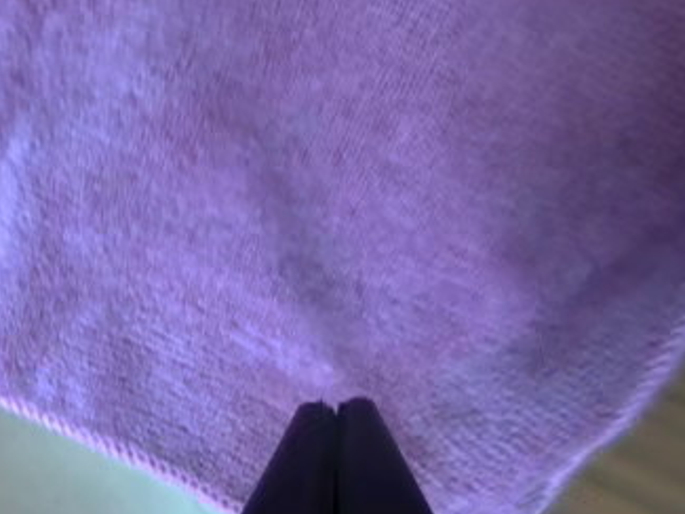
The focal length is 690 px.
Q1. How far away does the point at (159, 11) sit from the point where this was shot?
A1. about 5.5 inches

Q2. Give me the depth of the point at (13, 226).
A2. about 6.2 inches

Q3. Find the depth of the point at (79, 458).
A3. about 6.9 inches

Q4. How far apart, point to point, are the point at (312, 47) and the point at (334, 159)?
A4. about 0.9 inches

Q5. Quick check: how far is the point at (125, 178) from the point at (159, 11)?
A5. about 1.5 inches

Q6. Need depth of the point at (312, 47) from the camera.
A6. about 5.4 inches

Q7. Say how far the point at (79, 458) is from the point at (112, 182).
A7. about 2.9 inches

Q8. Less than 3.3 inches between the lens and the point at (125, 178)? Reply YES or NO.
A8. NO

